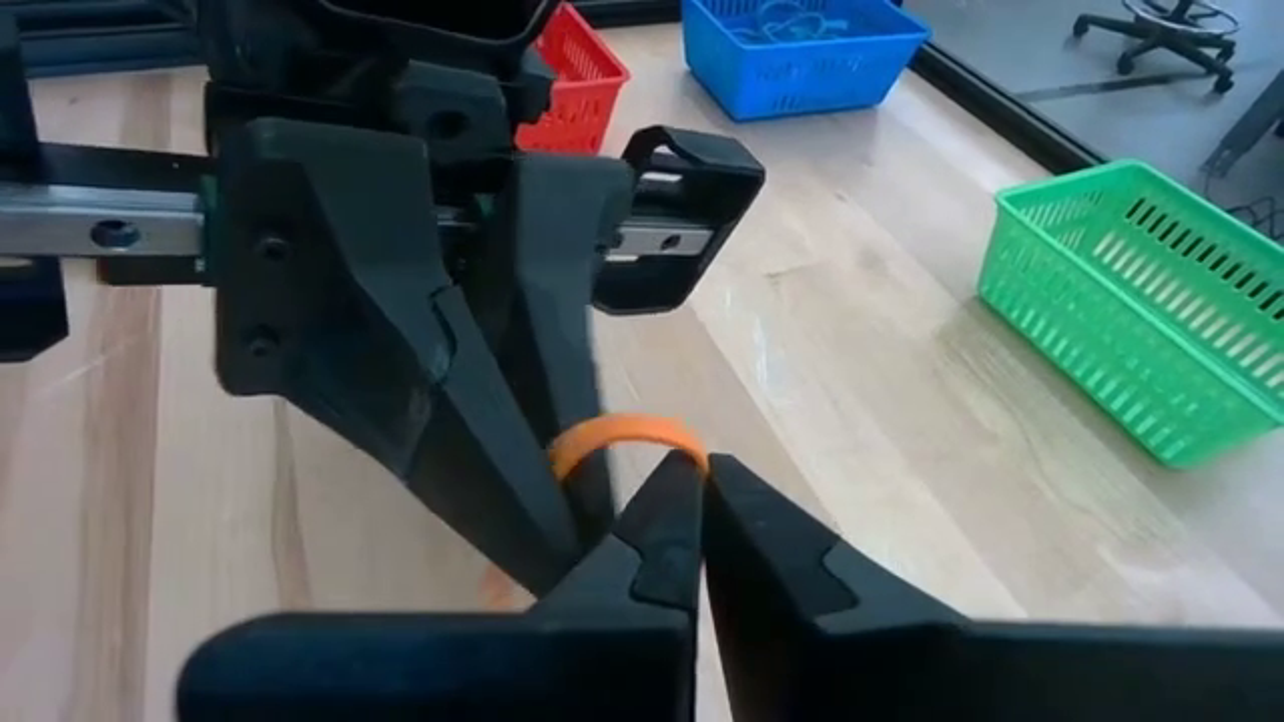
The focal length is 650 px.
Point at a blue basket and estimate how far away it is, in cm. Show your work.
Location: (777, 73)
Edges: (687, 60), (907, 60)
Size in the image = 907 - 687 = 220 px
Actual size ~ 15.6 cm
Depth = focal length * actual size / size in the image = 650 * 15.6 / 220 = 46.1 cm
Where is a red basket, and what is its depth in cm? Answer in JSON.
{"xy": [568, 131], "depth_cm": 37.6}
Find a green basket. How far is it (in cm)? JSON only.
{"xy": [1108, 301], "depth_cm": 27.9}
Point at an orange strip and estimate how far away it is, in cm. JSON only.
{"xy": [608, 430], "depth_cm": 10.9}
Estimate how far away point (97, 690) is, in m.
0.194
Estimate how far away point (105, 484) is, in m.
0.236
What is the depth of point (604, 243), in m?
0.137
